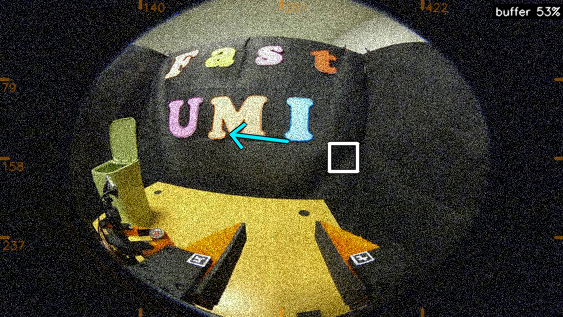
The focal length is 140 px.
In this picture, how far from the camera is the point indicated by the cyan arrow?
around 810mm
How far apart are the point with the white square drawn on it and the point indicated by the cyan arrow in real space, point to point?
around 741mm
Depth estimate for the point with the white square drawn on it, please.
around 901mm
